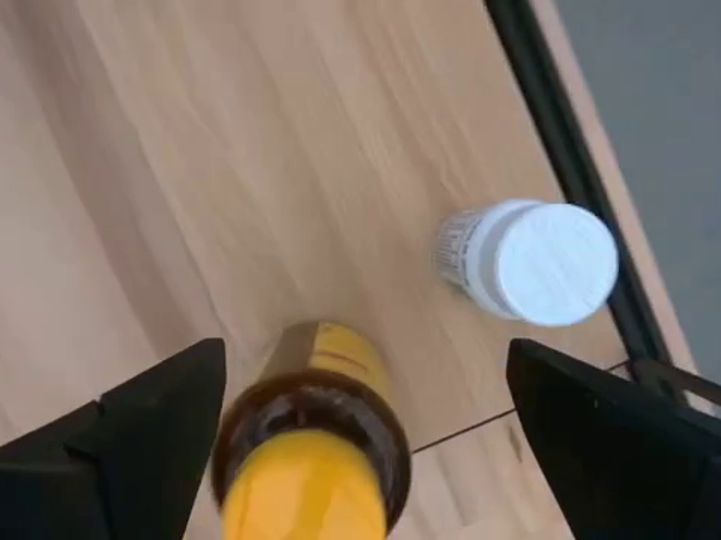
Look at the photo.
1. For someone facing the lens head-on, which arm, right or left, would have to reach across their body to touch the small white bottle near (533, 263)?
right
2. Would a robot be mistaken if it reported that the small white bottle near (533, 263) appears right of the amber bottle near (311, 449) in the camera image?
no
